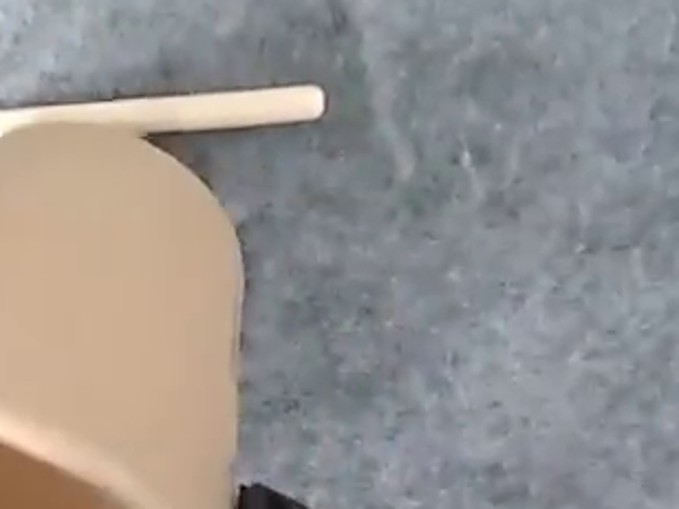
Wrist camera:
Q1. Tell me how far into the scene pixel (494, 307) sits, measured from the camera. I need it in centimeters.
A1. About 18.6 cm from the camera.

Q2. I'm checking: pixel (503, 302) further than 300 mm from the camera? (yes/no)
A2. No.

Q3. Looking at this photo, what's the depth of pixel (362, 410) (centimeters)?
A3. Approximately 18.8 cm.

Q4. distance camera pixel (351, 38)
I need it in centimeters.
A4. About 17.3 cm.

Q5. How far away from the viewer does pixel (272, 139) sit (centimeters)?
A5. 17.6 cm.

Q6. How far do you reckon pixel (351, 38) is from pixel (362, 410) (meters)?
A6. About 0.068 m, straight-line.

